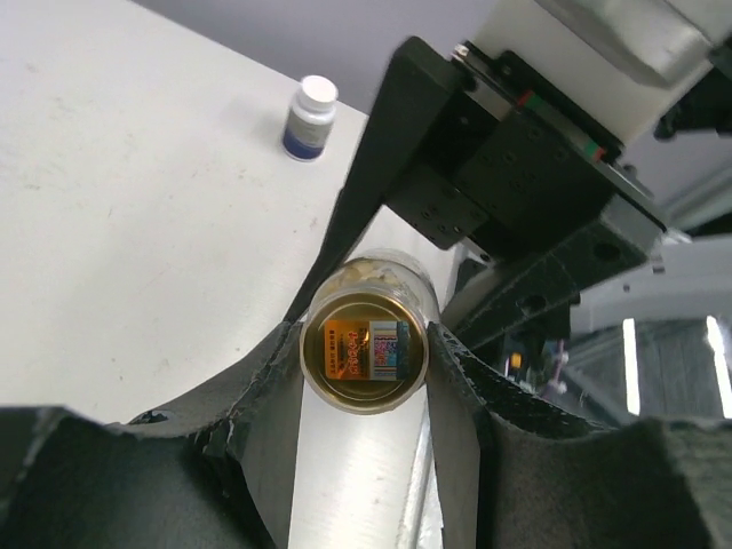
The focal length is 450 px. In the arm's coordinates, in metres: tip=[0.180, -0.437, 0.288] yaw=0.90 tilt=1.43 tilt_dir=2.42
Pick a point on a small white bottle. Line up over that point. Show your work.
Small white bottle: at (311, 117)
Going straight down, the gripper lands at: (366, 333)
Offset right in the image ≈ 0.001 m
Offset up in the image ≈ 0.327 m
Image right, in the arm's axes = (cos(yaw), sin(yaw)) = (cos(0.90), sin(0.90)) = (0.622, 0.783)
Image up, in the arm's axes = (-sin(yaw), cos(yaw)) = (-0.783, 0.622)
Move = offset right * image right + offset up * image up = 0.001 * (0.622, 0.783) + 0.327 * (-0.783, 0.622) = (-0.255, 0.204) m
Target = tip + move = (0.180, -0.437) + (-0.255, 0.204) = (-0.075, -0.233) m
Length of the move = sqrt((-0.255)^2 + 0.204^2) = 0.327 m
Lined up already (within 0.02 m)? 0.327 >= 0.02, so no
